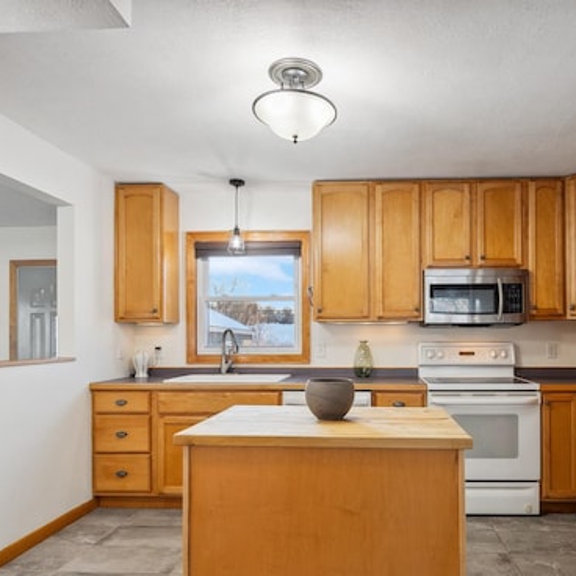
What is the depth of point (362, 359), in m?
3.809
